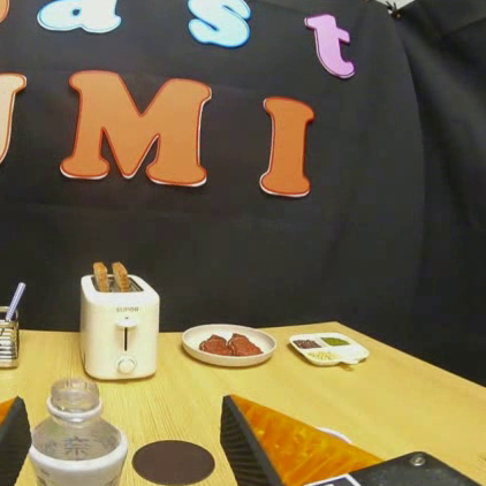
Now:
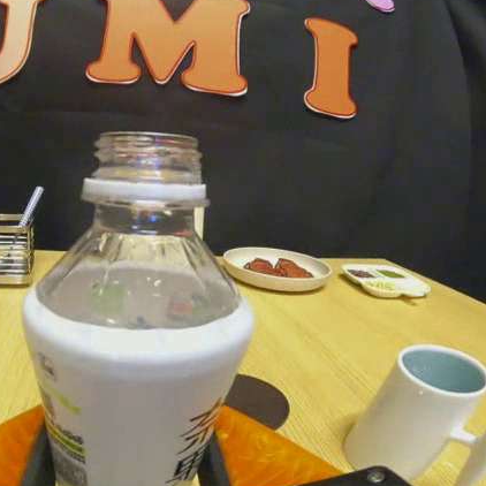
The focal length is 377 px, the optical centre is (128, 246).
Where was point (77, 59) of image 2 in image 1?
[52, 153]
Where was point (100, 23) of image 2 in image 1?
[73, 116]
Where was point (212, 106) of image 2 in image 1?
[175, 197]
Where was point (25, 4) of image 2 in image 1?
[5, 93]
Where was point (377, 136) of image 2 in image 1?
[329, 210]
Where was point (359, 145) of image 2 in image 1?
[312, 221]
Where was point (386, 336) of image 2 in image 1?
[319, 403]
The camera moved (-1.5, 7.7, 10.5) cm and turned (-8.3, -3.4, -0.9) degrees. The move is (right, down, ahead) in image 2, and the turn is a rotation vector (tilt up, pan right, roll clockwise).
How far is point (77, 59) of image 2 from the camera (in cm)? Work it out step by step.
Match in image 1: (52, 153)
Lens distortion: too large to triangulate
Estimated depth ≈ 68.1 cm
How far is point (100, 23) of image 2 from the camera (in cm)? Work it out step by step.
Match in image 1: (73, 116)
Lens distortion: too large to triangulate
Estimated depth ≈ 66.1 cm
